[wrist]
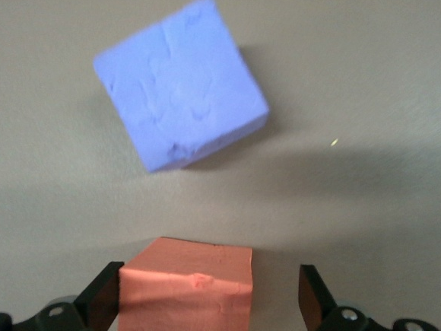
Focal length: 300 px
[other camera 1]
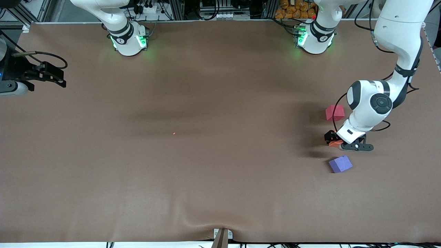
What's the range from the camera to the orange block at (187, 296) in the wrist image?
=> about 13.2 centimetres
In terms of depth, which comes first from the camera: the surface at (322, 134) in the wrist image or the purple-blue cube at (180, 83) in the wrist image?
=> the purple-blue cube at (180, 83) in the wrist image
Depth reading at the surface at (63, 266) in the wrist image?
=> about 19.9 centimetres
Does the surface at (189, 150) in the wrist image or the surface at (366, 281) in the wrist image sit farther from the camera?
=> the surface at (366, 281) in the wrist image
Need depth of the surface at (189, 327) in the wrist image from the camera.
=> about 13.2 centimetres
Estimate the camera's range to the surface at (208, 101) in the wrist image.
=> about 13.1 centimetres
